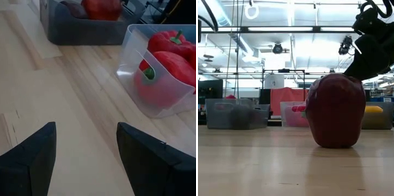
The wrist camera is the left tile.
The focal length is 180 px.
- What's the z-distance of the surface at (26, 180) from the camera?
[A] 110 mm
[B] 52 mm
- [B] 52 mm
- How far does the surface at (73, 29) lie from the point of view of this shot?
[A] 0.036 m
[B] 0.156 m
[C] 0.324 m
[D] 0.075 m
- [C] 0.324 m
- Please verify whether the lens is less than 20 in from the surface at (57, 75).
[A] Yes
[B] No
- [A] Yes
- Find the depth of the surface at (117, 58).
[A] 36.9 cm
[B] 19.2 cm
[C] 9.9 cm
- [A] 36.9 cm
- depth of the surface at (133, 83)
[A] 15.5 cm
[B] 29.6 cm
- [B] 29.6 cm
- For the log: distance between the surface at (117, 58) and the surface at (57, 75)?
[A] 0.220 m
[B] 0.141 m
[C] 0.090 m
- [B] 0.141 m
